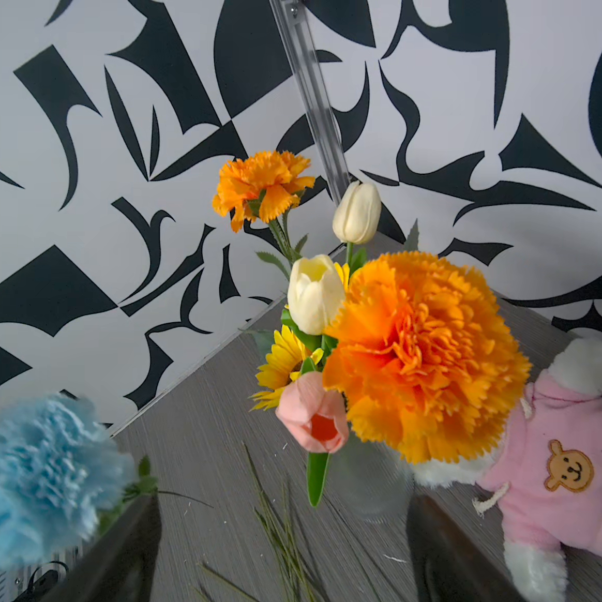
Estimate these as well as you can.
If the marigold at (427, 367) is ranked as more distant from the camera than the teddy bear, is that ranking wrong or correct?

Wrong.

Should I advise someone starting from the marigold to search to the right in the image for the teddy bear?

Yes.

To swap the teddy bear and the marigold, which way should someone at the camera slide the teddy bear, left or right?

Left.

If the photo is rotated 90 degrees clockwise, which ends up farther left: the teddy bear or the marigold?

The teddy bear.

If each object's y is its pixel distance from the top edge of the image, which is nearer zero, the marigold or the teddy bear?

The marigold.

